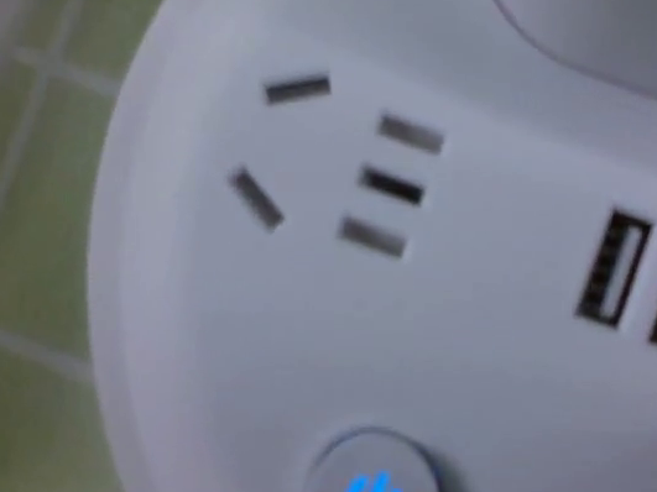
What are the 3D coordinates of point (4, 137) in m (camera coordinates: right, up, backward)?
(-0.048, 0.016, -0.169)

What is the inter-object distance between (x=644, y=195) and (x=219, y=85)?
0.182ft

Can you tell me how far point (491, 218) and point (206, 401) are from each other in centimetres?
4.3

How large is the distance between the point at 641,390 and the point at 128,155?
2.85 inches

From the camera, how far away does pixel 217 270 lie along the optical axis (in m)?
0.143

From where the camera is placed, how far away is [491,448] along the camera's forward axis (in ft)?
0.449

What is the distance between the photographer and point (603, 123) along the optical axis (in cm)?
13.8

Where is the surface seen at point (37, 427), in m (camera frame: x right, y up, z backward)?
(-0.044, -0.027, -0.171)

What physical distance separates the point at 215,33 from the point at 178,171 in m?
0.019

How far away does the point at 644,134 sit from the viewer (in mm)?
137

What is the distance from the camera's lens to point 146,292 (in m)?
0.145

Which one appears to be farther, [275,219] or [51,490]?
[51,490]

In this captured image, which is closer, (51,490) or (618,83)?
(618,83)

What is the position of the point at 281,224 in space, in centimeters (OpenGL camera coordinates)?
(-0.6, 0.3, -14.2)

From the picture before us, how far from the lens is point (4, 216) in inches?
6.68

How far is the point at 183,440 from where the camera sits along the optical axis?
14.2 cm

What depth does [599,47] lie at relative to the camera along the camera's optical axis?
4.98 inches

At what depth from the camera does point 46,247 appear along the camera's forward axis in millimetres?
169

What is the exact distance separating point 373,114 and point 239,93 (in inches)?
0.69

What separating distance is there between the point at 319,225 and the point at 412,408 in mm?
26
